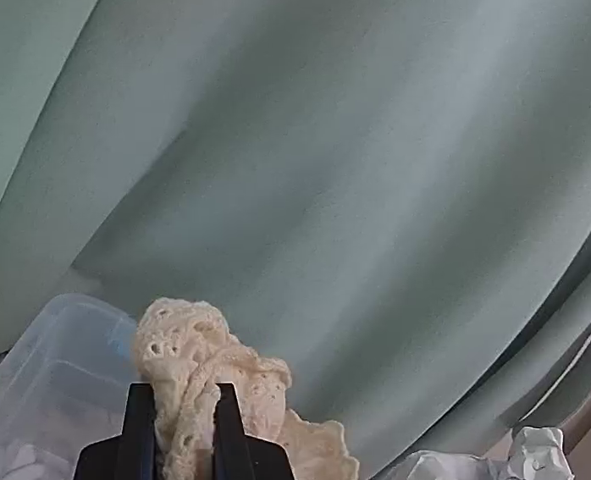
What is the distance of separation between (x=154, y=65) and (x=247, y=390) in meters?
0.303

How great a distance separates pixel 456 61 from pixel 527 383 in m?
0.334

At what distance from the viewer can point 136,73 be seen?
0.353 m

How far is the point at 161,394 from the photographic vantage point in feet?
0.347

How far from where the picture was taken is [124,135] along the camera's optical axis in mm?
374

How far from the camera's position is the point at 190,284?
1.437 ft

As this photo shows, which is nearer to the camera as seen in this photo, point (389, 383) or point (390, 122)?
point (390, 122)

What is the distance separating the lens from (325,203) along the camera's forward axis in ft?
1.349

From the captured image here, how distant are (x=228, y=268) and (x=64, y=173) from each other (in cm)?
15.5

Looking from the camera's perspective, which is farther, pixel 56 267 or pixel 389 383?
pixel 389 383

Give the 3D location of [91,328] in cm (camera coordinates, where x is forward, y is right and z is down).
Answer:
(38.5, -16.0, 7.0)

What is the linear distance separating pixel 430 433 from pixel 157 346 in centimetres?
50.3

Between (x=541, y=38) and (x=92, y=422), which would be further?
(x=92, y=422)

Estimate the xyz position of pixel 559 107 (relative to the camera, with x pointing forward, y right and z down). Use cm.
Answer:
(40.6, 23.6, -11.4)

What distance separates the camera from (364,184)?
1.344ft

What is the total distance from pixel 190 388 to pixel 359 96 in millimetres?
313

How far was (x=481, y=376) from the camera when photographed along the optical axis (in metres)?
0.510

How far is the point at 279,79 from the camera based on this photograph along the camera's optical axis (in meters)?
0.376

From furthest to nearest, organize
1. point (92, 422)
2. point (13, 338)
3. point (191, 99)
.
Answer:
point (92, 422) → point (13, 338) → point (191, 99)

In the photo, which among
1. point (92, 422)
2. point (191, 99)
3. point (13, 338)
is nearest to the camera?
point (191, 99)

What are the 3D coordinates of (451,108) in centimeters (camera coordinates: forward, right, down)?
(39.5, 12.8, -10.3)

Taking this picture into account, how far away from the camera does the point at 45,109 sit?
0.344 m

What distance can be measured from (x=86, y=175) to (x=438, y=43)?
0.952 feet
